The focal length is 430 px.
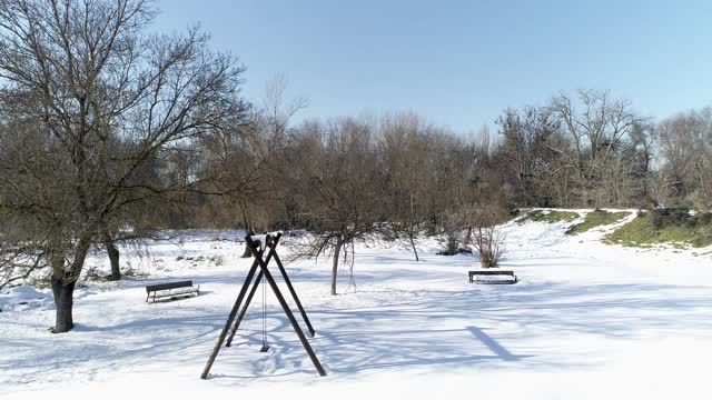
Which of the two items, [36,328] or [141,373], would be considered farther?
[36,328]

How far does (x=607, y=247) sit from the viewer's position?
24.1 metres

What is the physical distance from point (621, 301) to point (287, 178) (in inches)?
469

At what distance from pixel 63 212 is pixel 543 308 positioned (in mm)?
10577

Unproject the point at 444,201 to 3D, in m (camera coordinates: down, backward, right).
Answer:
(0.11, -28.62, 5.93)

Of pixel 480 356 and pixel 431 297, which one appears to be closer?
pixel 480 356

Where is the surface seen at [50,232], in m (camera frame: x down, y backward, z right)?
(0.61, -7.93, -5.67)

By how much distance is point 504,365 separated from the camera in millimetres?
6293

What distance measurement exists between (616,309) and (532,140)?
1565 inches

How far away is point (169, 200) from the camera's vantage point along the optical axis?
1021cm

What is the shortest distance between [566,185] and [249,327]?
38785 millimetres

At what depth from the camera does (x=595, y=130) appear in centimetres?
4303

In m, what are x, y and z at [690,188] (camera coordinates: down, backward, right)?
(-1.09, -39.75, 31.10)

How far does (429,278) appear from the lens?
1614 centimetres

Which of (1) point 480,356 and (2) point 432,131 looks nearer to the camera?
(1) point 480,356

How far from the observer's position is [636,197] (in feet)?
119

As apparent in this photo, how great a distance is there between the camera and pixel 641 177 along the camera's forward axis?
143ft

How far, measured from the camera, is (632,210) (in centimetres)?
2811

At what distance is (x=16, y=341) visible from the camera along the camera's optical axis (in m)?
8.98

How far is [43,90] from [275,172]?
8.30 meters

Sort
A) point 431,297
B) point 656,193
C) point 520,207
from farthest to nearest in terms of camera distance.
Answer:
point 520,207 → point 656,193 → point 431,297

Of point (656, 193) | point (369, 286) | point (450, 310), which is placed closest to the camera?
point (450, 310)

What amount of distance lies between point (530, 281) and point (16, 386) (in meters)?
13.9
